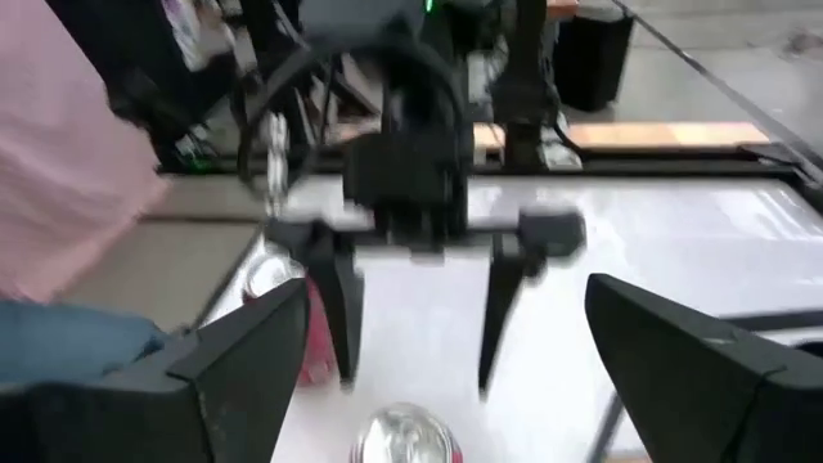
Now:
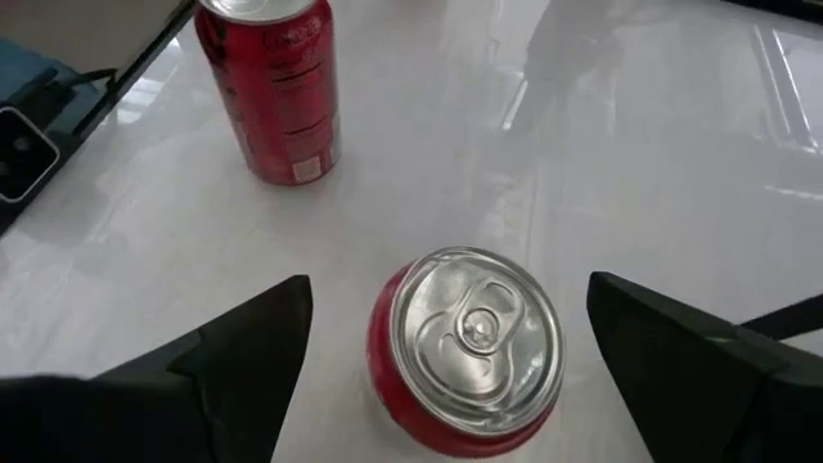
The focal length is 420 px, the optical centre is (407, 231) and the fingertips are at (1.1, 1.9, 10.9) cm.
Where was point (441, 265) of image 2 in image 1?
[381, 420]
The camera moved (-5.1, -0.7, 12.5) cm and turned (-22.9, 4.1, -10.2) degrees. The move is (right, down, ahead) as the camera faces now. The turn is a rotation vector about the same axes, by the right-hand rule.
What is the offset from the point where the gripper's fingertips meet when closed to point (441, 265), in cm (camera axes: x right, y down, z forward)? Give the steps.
Match in image 1: (381, 420)
Lens distortion: small
With the camera's turn undone = (381, 420) rotated by (22.9, -4.1, 10.2) degrees = (338, 233)
Shift in x = 338 - 441 = -103 px
Pixels from centre = 338 - 407 = -69 px
Depth = (focal length * move right - pixels from centre * move ahead) / shift = (420 * (-5.1) - (-69) * 12.5) / (-103) = (-2142 - (-862.5)) / (-103) = -1279.5 / (-103) = 12.4 cm
Right of the camera = (x - centre x) * depth / focal length = (441 - 407) * 12.4 / 420 = 1.0 cm
Down from the camera = (y - centre y) * depth / focal length = (265 - 231) * 12.4 / 420 = 1.0 cm
From the fingertips = (right, down, depth) - fingertips = (1.0, 1.0, 12.4) - (1.1, 1.9, 10.9) = (-0.1, -0.9, 1.5) cm
Between the fingers? no
